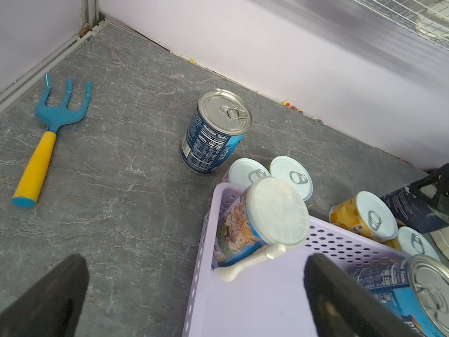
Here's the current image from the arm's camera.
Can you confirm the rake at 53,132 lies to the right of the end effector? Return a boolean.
false
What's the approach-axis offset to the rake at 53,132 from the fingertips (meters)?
0.242 meters
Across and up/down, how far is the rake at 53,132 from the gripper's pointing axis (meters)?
left: 0.206 meters and down: 0.062 meters
